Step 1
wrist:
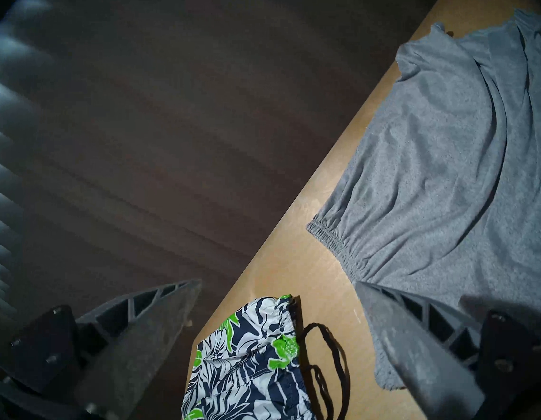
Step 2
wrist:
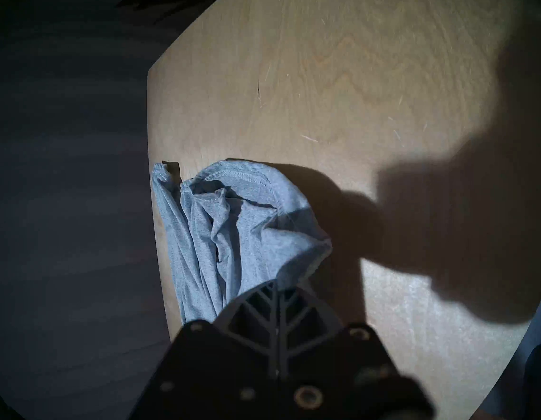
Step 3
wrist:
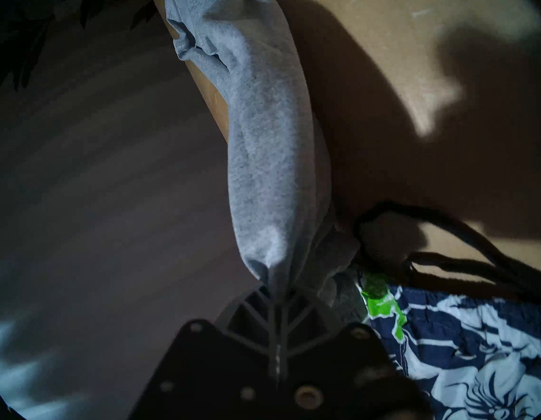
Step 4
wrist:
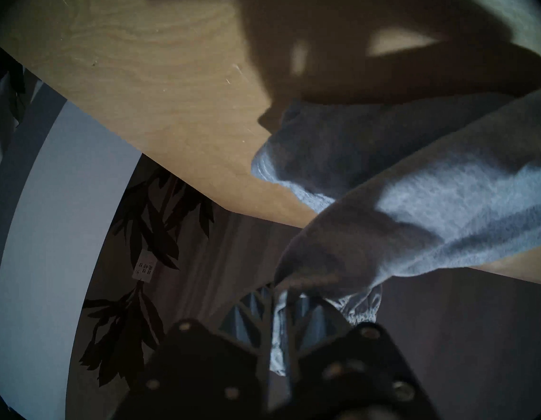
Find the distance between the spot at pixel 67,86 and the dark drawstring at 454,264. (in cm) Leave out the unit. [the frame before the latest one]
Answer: 133.0
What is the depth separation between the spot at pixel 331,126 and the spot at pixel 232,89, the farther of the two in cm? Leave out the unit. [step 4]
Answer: 2.7
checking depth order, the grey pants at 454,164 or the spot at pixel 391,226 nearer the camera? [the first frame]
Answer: grey pants at 454,164
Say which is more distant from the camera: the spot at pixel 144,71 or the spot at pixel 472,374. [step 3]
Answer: spot at pixel 144,71
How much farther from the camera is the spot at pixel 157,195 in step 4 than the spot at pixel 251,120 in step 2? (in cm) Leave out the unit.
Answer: 76.9
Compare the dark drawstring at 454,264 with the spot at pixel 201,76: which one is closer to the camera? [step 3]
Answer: dark drawstring at 454,264
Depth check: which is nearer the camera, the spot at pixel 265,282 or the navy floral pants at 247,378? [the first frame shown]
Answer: navy floral pants at 247,378
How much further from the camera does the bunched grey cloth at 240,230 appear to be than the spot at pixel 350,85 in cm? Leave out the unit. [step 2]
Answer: 7.4
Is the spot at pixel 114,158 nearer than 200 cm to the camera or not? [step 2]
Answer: Yes.
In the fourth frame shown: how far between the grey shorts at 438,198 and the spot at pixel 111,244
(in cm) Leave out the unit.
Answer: 105.0
